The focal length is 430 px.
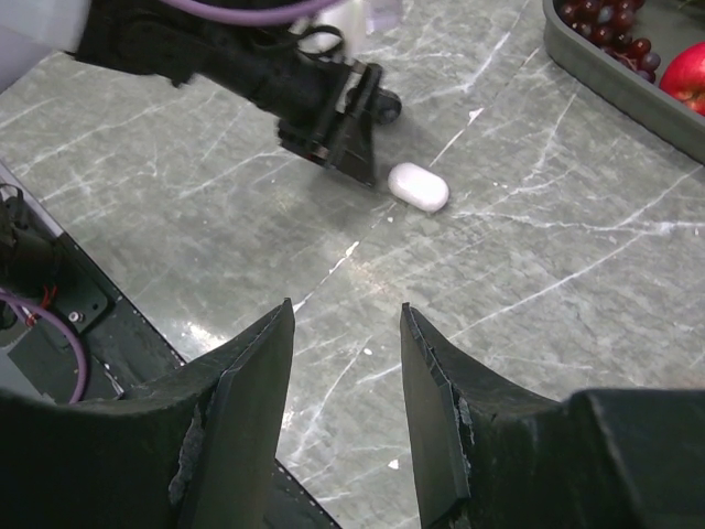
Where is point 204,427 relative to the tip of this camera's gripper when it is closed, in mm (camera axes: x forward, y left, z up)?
(-80, 20, -8)

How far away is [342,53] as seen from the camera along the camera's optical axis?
37.0 cm

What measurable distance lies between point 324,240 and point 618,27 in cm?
39.0

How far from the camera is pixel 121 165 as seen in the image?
52.2 centimetres

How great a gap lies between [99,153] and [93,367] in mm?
260

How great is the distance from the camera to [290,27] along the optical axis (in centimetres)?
31.4

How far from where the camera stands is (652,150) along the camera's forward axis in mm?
468

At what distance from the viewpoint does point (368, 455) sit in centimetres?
40.6

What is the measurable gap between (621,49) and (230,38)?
41.9 centimetres

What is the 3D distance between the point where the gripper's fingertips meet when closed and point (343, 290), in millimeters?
305

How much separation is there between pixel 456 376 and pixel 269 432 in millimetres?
55

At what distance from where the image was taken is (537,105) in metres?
0.496

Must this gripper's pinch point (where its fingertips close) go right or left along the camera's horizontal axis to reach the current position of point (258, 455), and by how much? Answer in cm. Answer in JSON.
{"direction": "left", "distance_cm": 1.9}

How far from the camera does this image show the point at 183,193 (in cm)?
50.3

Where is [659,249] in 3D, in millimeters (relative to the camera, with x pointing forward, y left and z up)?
(437, -304, 13)

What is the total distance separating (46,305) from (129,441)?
1.724 ft

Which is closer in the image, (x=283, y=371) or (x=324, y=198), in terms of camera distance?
(x=283, y=371)

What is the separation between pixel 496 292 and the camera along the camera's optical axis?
439mm

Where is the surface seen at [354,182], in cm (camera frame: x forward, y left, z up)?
(48.8, 0.7, 9.0)

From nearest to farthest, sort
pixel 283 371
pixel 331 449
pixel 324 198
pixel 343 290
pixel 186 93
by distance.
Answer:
pixel 283 371 → pixel 331 449 → pixel 343 290 → pixel 324 198 → pixel 186 93

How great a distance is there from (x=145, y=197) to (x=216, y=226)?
9.8 cm

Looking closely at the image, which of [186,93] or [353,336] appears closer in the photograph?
[353,336]

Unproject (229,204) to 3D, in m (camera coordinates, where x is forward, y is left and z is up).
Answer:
(0.493, 0.149, 0.066)

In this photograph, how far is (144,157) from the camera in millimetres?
522

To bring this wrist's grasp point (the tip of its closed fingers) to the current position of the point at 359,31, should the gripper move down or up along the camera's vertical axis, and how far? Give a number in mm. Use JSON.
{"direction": "up", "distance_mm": 217}

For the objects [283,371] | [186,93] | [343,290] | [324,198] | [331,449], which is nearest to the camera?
[283,371]

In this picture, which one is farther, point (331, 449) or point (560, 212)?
point (560, 212)
